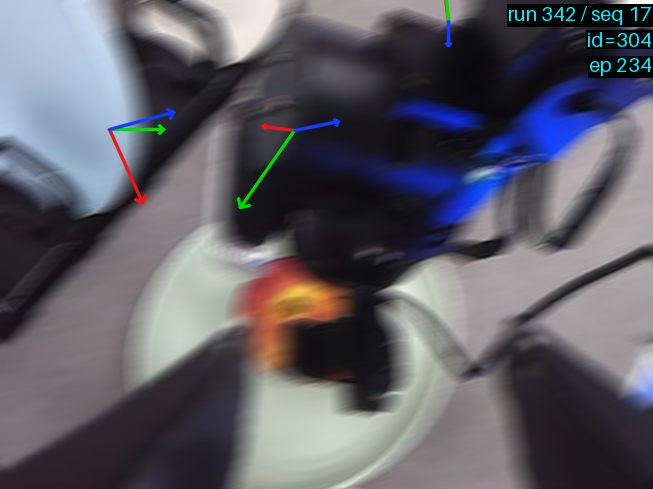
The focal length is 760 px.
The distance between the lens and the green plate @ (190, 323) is 515mm.
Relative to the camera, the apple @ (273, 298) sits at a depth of 467mm.
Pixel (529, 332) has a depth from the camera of 122mm.
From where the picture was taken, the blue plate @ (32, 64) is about 536mm away.
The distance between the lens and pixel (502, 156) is 278mm.
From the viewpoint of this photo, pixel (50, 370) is 526mm away.
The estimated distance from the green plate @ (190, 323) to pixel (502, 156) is 295mm.
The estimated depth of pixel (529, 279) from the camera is 490mm.
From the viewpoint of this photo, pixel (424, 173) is 278mm away.
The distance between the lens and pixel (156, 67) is 607mm.
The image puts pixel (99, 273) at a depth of 554mm.
